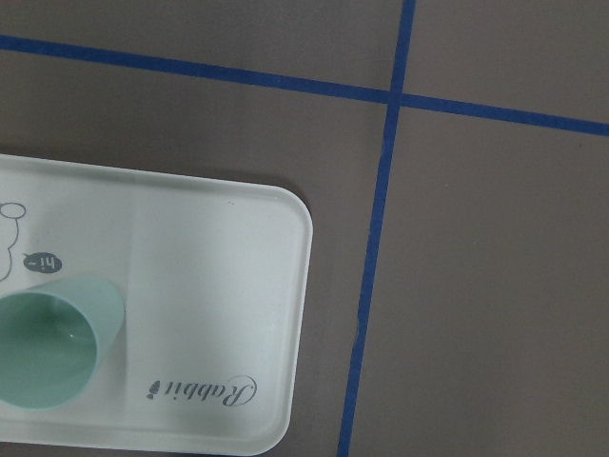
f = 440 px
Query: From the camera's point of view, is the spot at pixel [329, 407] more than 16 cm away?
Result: yes
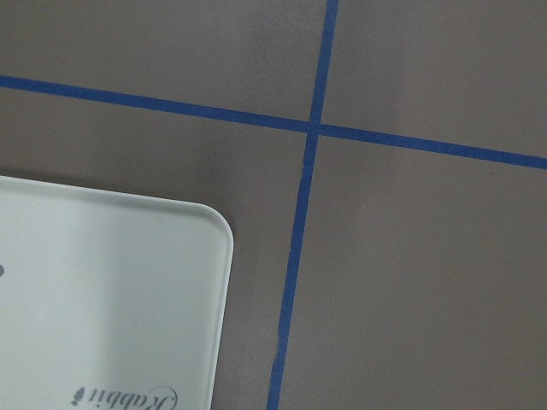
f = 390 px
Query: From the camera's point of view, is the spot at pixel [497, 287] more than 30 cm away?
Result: yes
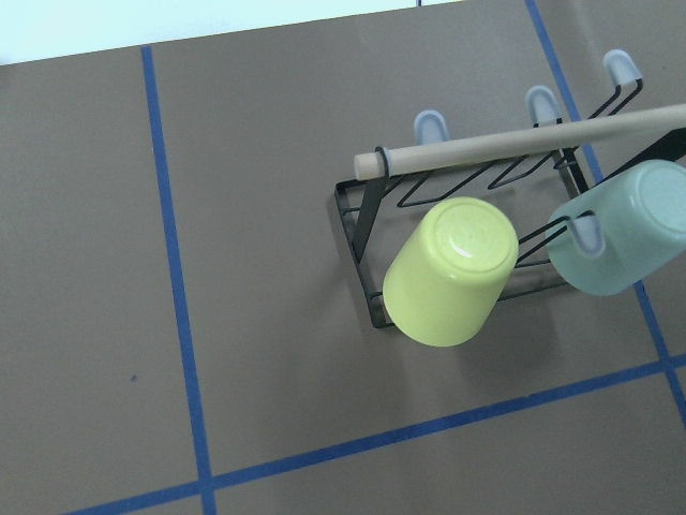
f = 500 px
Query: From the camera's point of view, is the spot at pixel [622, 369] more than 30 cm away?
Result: yes
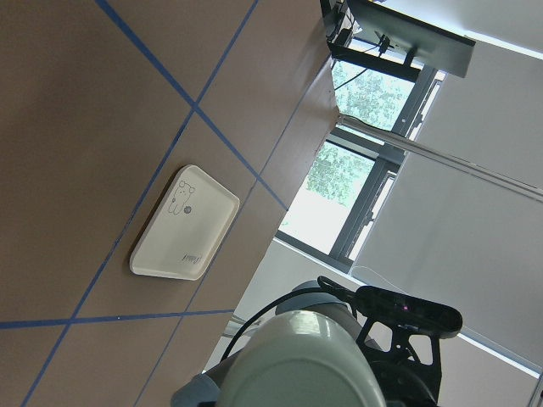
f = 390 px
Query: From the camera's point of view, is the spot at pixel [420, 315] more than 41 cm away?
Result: no
